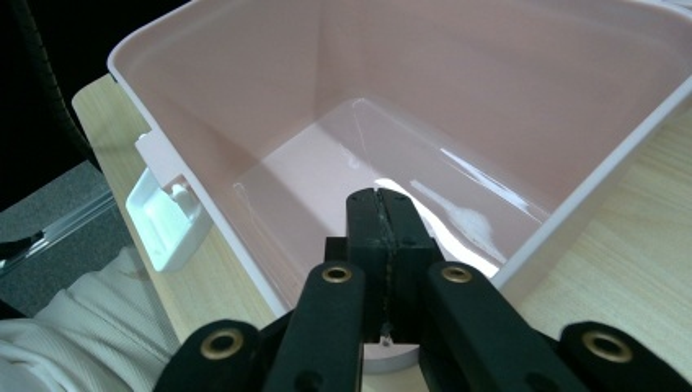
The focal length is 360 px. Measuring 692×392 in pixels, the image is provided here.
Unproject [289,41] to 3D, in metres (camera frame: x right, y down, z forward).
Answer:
(-0.039, -0.108, 0.249)

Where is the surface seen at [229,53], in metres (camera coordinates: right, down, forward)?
(-0.074, -0.091, 0.226)

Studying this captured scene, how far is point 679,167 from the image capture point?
0.718 ft

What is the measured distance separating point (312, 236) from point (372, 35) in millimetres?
146

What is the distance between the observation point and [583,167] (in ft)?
0.565

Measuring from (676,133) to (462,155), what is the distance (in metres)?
0.138

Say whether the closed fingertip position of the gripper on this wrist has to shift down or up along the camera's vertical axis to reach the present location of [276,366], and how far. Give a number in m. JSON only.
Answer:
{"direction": "down", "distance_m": 0.017}

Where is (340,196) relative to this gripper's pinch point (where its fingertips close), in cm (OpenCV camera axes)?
(-1.3, -0.6, 14.4)

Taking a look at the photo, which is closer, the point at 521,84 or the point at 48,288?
the point at 521,84

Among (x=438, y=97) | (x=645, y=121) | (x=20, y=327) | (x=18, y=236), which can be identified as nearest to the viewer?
(x=645, y=121)

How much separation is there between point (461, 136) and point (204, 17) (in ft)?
0.580

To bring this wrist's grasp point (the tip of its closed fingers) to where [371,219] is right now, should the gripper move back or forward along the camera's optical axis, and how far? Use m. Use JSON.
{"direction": "back", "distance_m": 0.022}

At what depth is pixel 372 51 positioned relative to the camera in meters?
0.260

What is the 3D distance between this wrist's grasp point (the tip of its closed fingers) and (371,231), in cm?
2.7

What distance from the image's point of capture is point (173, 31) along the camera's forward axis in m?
0.200

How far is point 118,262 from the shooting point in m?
0.361

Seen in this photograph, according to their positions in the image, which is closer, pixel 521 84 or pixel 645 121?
pixel 645 121

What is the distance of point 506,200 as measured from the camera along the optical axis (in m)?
0.225

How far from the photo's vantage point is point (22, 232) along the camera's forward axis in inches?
45.84

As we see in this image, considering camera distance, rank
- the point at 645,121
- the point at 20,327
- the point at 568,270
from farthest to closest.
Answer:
the point at 20,327
the point at 568,270
the point at 645,121

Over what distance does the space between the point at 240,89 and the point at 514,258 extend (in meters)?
0.225

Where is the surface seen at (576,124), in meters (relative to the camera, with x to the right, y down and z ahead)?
(0.106, -0.032, 0.161)

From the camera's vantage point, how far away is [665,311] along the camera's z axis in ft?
0.582

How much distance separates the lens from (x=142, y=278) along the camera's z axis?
13.14 inches

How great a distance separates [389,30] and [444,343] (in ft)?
0.705

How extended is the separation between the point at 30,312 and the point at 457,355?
4.385 feet

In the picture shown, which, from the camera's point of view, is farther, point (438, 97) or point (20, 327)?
point (20, 327)
